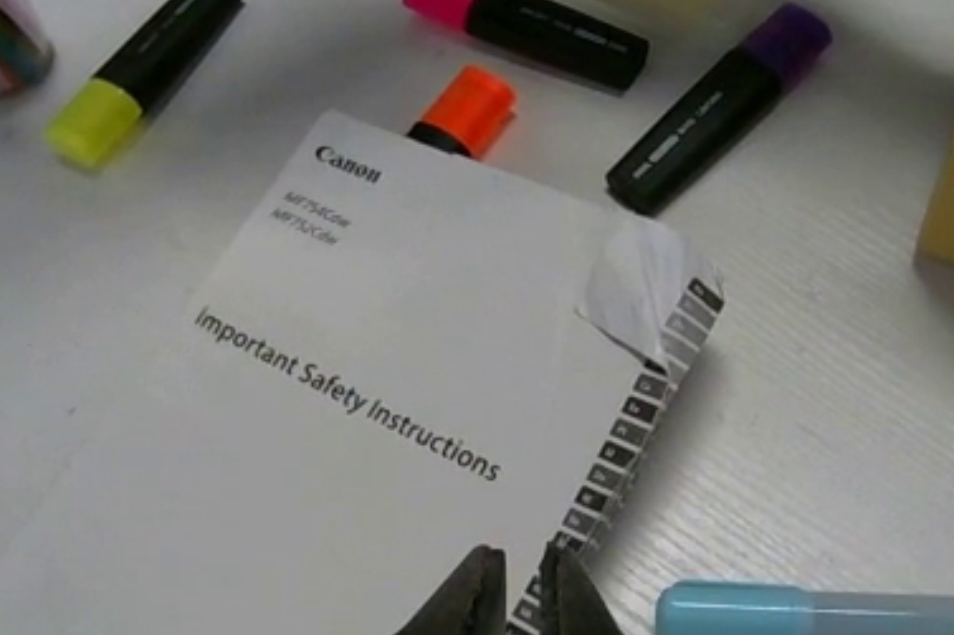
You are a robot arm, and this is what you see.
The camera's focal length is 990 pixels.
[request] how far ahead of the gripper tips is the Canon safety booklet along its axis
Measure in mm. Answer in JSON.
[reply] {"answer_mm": 129}
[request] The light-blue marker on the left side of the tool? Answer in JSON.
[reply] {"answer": false}
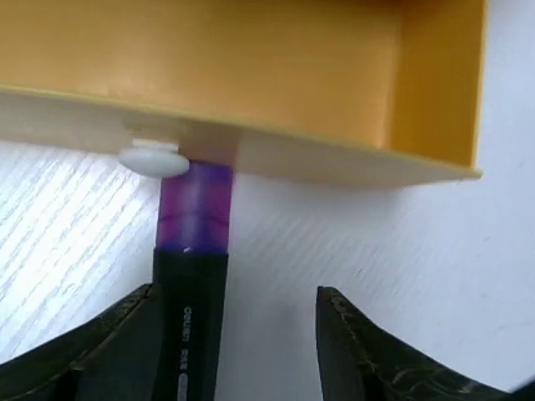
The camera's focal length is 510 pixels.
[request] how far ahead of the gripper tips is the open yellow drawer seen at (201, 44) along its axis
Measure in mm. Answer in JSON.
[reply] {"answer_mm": 99}
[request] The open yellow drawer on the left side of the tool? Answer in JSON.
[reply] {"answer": true}
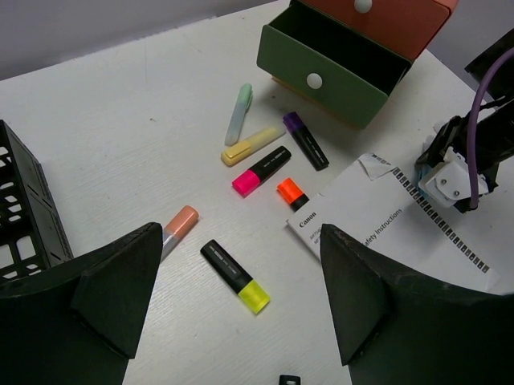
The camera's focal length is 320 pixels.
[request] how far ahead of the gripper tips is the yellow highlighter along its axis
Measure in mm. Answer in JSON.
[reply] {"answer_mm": 84}
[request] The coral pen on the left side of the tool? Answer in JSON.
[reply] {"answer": true}
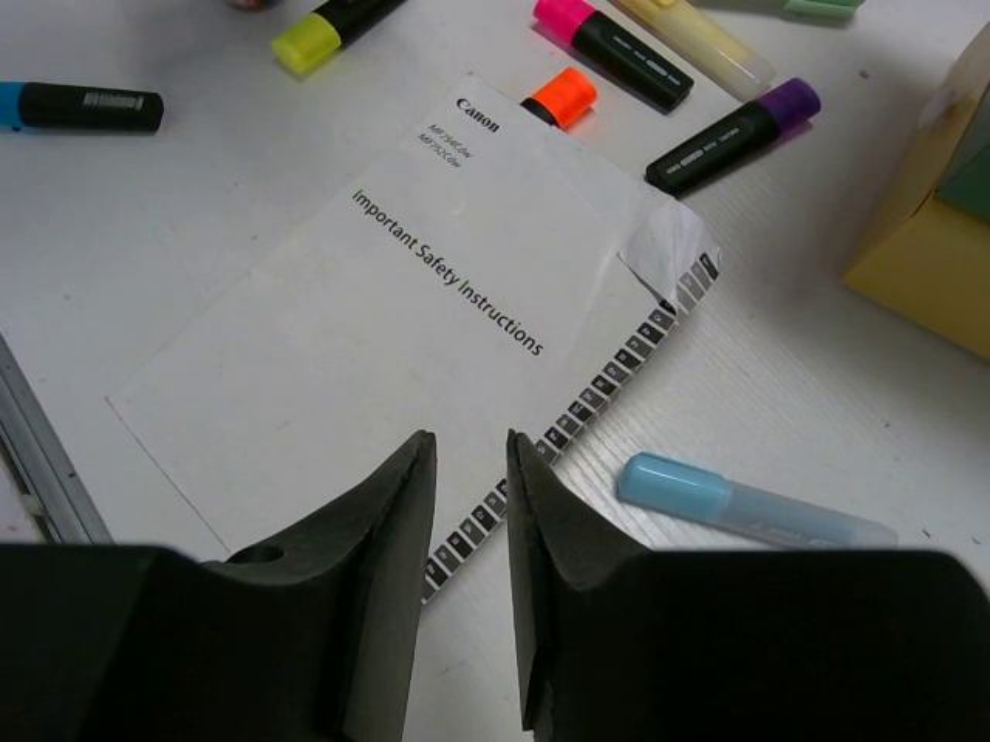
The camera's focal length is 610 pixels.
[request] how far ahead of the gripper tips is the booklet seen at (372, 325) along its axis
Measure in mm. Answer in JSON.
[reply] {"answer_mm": 126}
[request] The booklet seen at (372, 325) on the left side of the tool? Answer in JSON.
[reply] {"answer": true}
